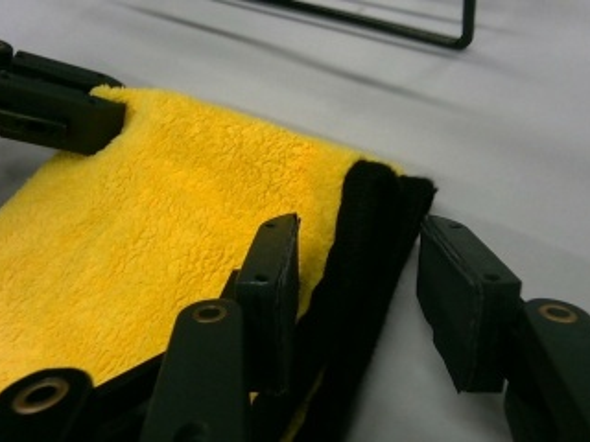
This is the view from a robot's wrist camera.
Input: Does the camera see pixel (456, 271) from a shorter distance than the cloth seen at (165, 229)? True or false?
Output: True.
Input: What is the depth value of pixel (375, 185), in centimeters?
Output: Around 9.9 centimeters.
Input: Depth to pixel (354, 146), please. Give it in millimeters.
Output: Around 139 millimeters.
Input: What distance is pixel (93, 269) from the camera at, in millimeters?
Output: Around 133 millimeters.
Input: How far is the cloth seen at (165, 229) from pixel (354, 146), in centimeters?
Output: Around 6.9 centimeters.
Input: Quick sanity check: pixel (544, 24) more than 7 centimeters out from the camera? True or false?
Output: True.
